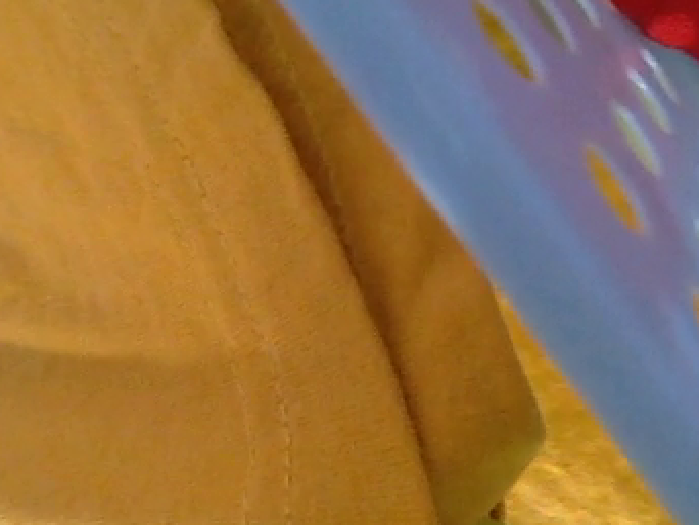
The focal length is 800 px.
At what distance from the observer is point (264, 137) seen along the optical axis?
0.128m

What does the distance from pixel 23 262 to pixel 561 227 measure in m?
0.142

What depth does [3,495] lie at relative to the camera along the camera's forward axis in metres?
0.178

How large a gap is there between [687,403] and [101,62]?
0.393 ft

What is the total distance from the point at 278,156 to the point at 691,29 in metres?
0.064

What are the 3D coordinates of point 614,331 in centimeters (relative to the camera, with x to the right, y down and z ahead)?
(1.9, 0.5, 5.5)

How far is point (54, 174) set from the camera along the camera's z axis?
0.518ft

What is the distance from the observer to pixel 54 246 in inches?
6.47

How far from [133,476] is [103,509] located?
0.011m

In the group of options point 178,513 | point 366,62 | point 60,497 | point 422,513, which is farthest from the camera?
point 60,497

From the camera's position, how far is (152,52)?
13.9 centimetres

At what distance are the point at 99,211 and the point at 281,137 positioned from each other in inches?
1.84

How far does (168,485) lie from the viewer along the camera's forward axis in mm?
151

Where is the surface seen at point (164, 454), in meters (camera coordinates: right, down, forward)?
(-0.034, 0.036, 0.153)

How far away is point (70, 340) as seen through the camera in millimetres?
170

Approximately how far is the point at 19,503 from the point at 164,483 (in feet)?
0.142

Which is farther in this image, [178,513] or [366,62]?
[178,513]

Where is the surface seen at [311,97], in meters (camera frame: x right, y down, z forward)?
(-0.006, -0.026, 0.126)

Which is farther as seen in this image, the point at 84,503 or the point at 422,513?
the point at 84,503

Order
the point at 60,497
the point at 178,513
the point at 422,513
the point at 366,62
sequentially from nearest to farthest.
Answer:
1. the point at 366,62
2. the point at 422,513
3. the point at 178,513
4. the point at 60,497

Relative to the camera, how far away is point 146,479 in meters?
0.156

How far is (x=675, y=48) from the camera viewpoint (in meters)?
0.107
